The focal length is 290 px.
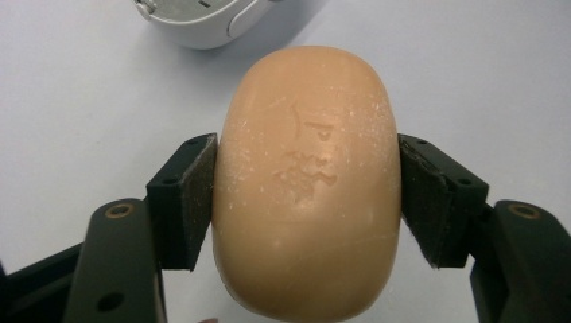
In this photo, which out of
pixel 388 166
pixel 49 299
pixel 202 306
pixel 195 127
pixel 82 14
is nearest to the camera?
pixel 49 299

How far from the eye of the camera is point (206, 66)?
0.21m

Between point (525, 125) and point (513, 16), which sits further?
point (513, 16)

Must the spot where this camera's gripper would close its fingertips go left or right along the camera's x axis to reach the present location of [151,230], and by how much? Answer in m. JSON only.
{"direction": "left", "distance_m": 0.035}

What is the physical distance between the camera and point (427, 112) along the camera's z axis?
20.4cm

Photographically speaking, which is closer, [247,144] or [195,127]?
[247,144]

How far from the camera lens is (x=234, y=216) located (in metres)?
0.08

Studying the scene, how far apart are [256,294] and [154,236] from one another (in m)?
0.03

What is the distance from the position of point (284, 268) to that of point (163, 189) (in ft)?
0.12

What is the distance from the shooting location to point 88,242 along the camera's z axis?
0.06m

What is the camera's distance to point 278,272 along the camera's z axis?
0.238 feet

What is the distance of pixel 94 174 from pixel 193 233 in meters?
0.15

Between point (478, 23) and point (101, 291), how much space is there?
0.28 m

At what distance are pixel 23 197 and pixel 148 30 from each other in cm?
14.2

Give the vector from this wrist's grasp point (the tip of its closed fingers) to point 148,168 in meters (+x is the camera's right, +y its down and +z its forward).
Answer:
(-0.095, 0.009, 0.085)

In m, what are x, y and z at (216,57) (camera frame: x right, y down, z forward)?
(-0.051, -0.076, 0.213)

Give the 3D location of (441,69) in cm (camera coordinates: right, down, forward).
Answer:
(11.3, -6.7, 21.2)

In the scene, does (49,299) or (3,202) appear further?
(3,202)

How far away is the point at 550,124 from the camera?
0.20m

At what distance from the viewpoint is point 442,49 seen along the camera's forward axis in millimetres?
215

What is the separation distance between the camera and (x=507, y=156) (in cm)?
19.7

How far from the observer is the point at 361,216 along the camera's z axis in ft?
0.25

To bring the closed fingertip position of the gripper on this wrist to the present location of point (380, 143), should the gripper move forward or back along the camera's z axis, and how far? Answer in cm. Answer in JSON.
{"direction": "back", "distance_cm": 2.4}

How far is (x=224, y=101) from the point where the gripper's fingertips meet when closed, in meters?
0.11

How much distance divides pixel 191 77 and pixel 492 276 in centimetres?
20.3

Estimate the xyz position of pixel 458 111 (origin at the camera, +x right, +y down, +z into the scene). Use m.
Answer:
(0.122, -0.036, 0.204)

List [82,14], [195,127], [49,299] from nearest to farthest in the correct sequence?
[49,299], [195,127], [82,14]
